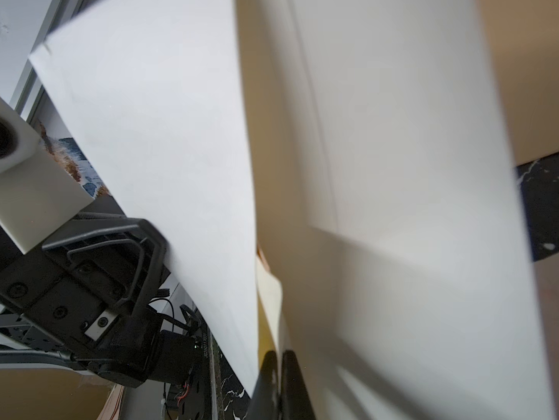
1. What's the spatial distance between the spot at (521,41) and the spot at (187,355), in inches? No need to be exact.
19 inches.
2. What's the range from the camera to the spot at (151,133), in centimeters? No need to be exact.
7 centimeters.
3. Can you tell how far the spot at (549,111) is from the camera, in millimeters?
161 millimeters.
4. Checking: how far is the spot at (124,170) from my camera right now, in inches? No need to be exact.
4 inches.
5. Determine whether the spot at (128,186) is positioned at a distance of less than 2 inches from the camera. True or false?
False.
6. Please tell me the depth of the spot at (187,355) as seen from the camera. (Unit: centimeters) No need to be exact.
38 centimeters.
